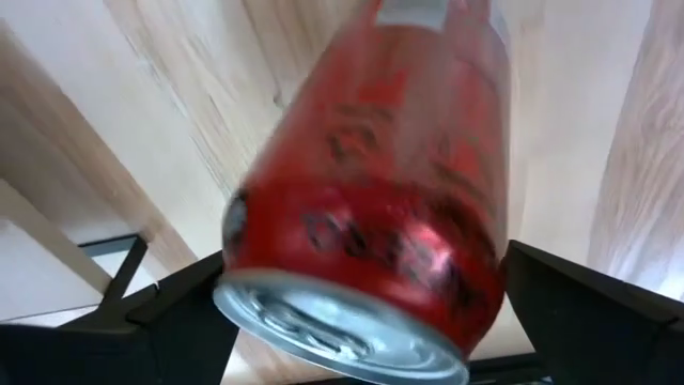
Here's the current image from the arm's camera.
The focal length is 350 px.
- in-plane offset from the tool axis to the can at x=364, y=220: Left by 0.2 in; up by 1.1 in
